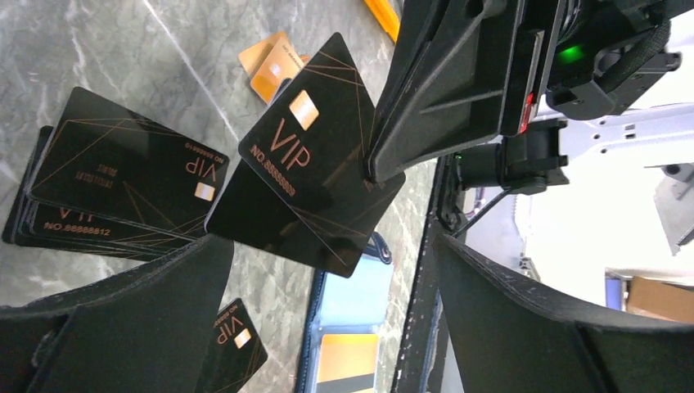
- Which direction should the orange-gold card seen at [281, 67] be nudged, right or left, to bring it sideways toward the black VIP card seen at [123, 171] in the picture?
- Left
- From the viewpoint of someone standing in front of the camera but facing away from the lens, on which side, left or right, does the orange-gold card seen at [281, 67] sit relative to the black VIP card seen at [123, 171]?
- Right
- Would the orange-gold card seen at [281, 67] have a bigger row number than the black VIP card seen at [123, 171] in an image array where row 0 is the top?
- No
